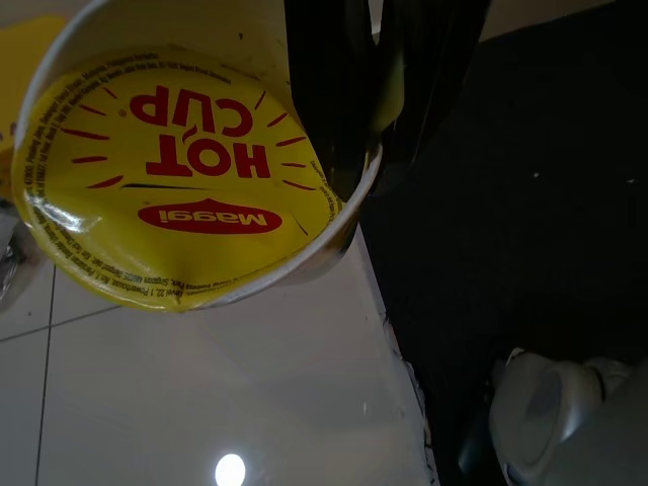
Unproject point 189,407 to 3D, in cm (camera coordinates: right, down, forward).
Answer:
(-19.3, 22.6, 57.3)

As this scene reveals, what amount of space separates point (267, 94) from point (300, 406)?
490 mm

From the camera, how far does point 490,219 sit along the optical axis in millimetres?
613

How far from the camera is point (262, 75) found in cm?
13.0

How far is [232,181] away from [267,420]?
493mm

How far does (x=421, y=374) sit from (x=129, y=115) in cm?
51.2

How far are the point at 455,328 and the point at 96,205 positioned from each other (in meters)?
0.524

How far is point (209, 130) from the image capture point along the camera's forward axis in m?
0.124

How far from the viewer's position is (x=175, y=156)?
0.385 ft

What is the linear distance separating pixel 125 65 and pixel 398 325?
506 mm

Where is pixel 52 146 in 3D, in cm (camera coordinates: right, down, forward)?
(-6.9, -2.6, 10.1)

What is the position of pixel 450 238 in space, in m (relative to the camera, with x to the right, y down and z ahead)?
(0.190, -0.017, 0.612)

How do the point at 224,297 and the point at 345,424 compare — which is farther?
the point at 345,424

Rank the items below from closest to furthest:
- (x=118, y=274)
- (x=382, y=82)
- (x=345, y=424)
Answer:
(x=382, y=82) < (x=118, y=274) < (x=345, y=424)

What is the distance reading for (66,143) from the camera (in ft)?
0.338

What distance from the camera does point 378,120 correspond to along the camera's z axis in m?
0.072

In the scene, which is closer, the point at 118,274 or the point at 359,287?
the point at 118,274

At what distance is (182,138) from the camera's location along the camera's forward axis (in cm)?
11.9

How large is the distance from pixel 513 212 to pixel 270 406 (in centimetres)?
45.7

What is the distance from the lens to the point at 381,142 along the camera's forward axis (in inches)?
2.99

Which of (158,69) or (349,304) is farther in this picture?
(349,304)

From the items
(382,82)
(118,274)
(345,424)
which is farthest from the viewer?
(345,424)

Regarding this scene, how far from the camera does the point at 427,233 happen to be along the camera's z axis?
0.622 meters
